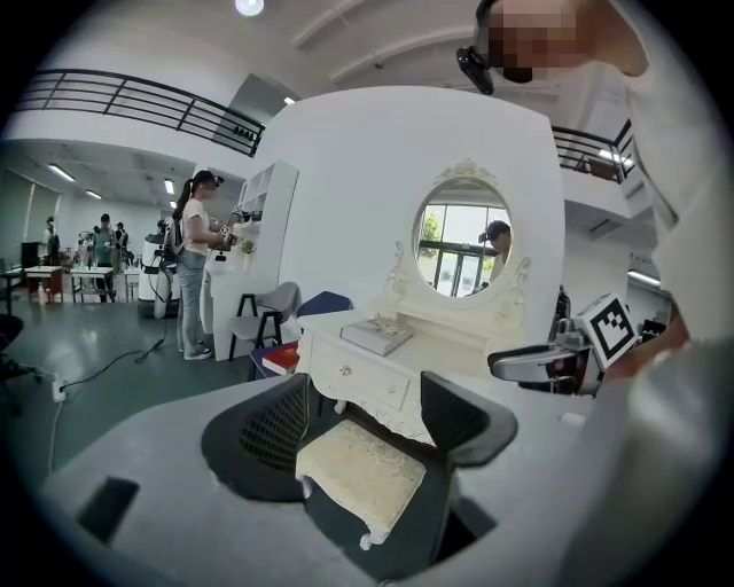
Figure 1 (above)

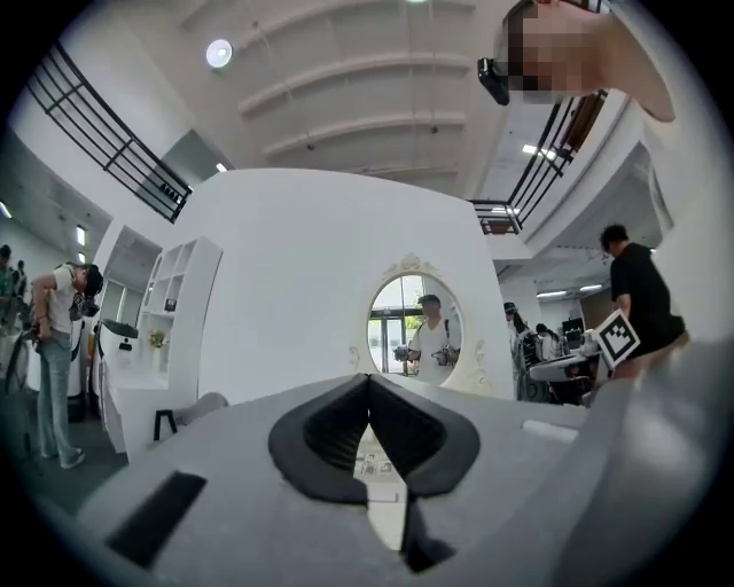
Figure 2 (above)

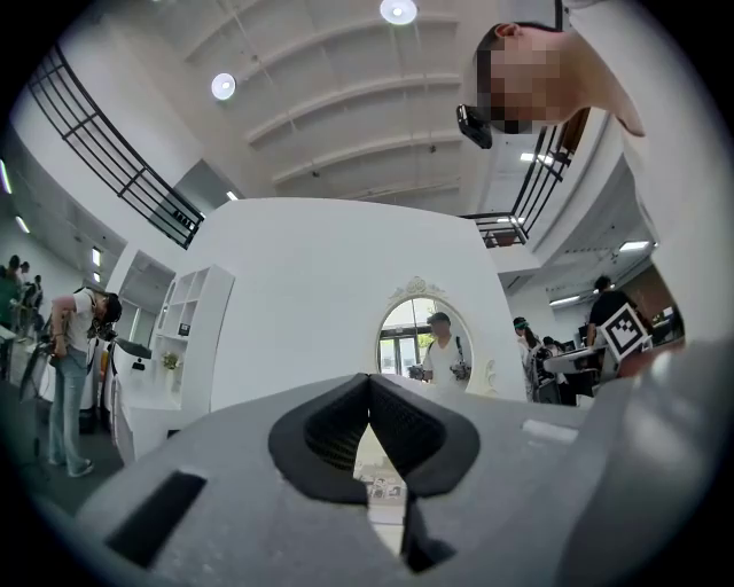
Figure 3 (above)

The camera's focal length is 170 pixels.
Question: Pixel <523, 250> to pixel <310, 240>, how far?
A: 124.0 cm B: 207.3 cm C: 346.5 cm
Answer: C

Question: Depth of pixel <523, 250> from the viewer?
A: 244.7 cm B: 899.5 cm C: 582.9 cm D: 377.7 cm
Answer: A

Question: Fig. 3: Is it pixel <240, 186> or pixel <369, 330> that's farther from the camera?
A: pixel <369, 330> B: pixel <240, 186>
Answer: B

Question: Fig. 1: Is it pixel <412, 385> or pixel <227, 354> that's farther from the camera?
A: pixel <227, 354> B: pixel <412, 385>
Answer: A

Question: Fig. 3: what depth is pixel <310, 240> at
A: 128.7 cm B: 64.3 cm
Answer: A

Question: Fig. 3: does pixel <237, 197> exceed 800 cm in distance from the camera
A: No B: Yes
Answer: A

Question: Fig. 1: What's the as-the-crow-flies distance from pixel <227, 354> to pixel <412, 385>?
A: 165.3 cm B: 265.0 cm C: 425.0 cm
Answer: A

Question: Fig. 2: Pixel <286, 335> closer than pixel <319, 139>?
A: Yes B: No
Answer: A

